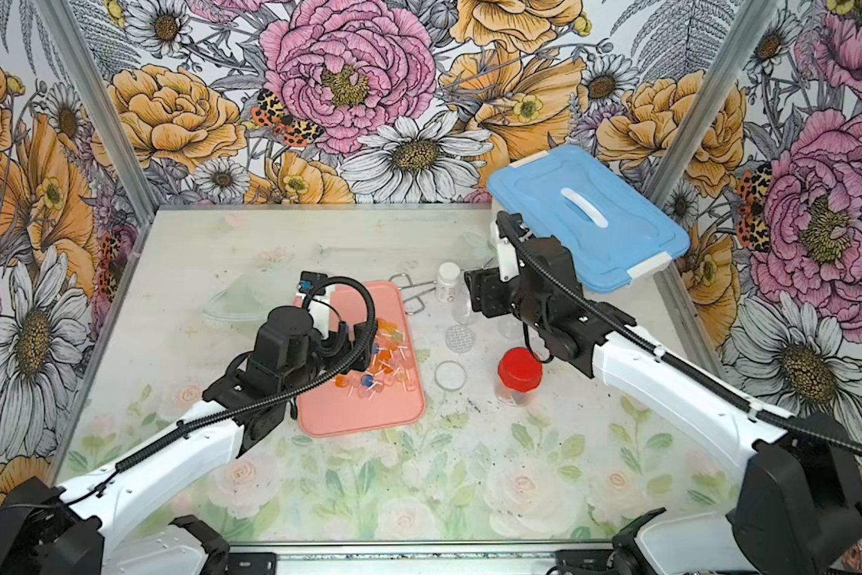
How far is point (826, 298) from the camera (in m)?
0.80
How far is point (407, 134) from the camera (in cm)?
113.6
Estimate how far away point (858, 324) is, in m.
0.74
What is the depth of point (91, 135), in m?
1.04
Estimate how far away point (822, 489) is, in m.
0.46
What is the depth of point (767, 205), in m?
0.91
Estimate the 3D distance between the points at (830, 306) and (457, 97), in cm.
70.9
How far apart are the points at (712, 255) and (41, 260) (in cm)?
125.5
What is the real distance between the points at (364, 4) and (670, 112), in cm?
66.4
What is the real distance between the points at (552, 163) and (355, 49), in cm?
45.5
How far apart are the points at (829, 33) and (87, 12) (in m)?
1.19
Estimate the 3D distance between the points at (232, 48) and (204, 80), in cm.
9.6
